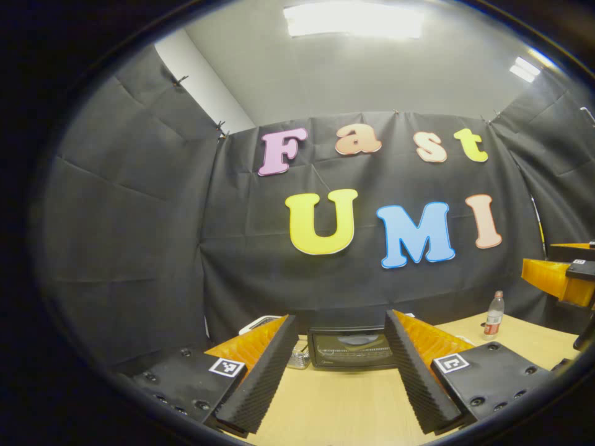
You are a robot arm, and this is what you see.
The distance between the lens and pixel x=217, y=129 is 53 in.
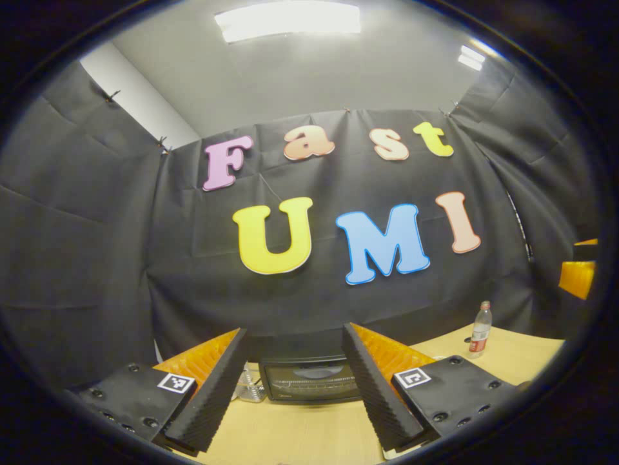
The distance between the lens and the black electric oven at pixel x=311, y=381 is 15 in.
